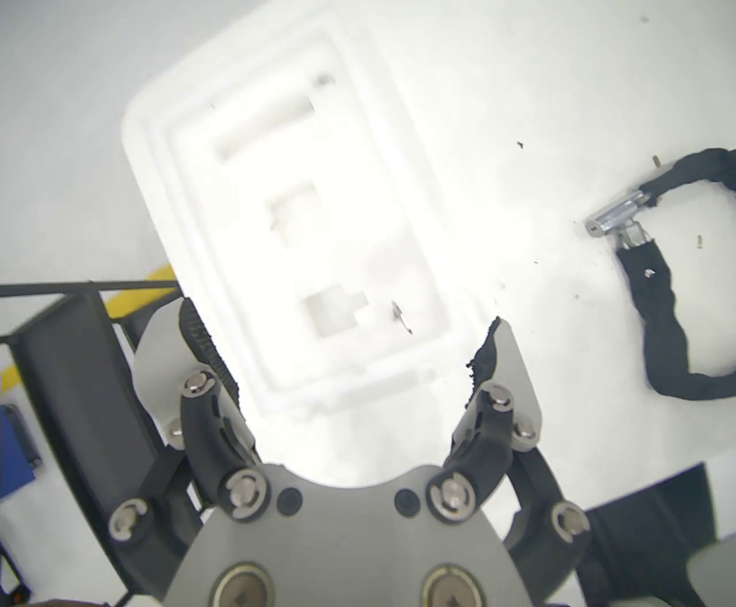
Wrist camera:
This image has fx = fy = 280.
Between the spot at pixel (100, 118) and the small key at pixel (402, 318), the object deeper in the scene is the spot at pixel (100, 118).
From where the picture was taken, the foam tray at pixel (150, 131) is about 9.6 inches away.
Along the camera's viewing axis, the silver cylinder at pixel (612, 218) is 8.4 inches out.
